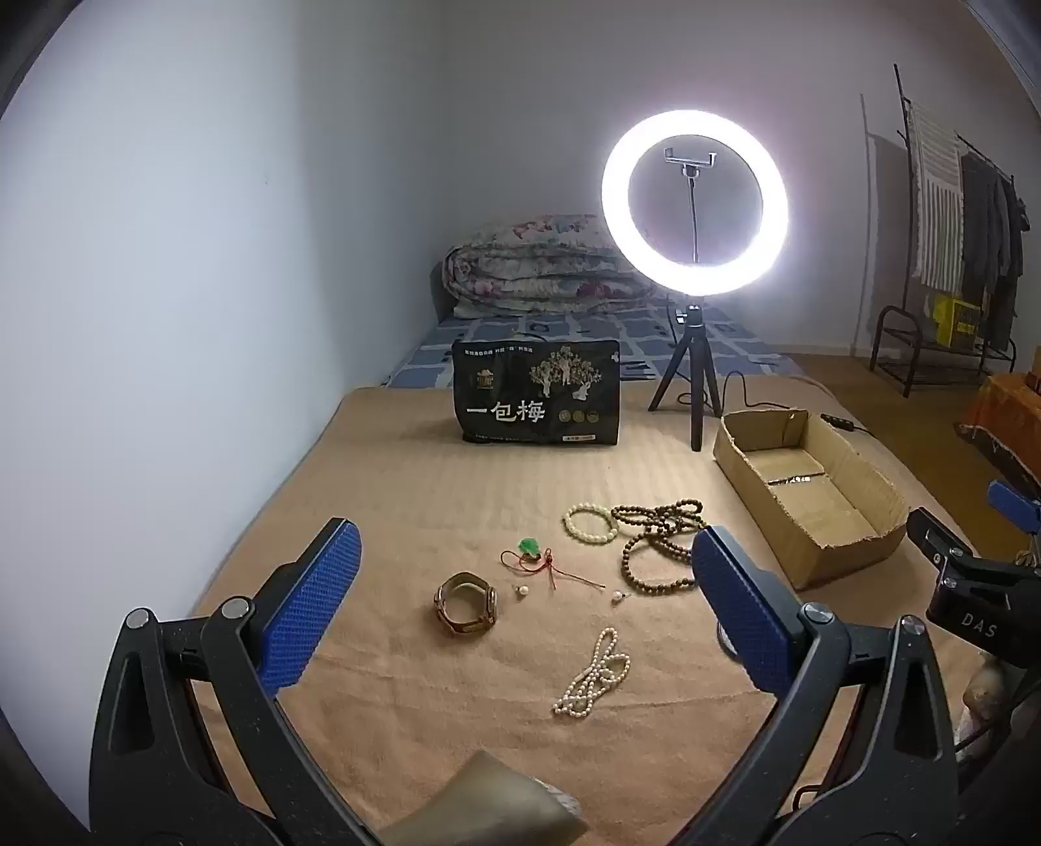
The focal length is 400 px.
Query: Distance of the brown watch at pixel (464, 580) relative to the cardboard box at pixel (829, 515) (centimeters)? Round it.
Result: That's roughly 42 cm.
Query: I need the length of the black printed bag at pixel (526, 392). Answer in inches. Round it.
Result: That's around 9 in.
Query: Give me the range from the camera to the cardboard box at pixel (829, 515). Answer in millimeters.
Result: The depth is 359 mm.
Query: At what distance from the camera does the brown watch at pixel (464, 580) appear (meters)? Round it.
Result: 0.34 m, roughly.
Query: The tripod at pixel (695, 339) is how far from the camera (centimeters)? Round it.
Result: 53 cm or so.
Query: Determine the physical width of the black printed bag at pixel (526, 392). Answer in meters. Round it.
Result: Somewhere near 0.14 m.
